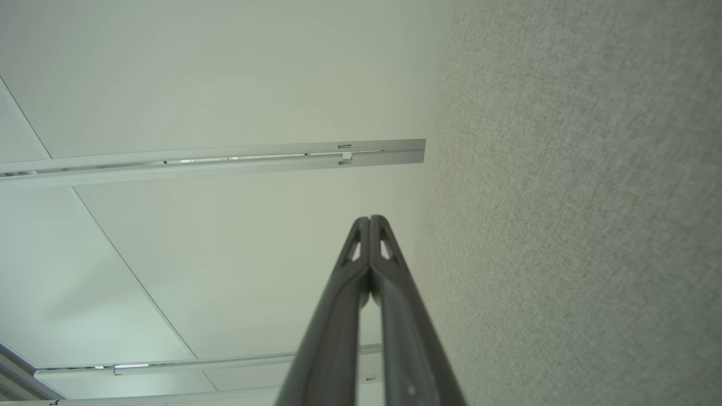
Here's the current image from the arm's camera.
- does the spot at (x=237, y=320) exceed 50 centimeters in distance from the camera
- yep
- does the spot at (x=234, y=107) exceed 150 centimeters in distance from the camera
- nope
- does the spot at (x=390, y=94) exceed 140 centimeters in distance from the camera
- nope
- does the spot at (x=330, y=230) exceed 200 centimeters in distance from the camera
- nope
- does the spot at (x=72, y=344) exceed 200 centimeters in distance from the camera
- nope
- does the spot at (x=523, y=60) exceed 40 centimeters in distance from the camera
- nope
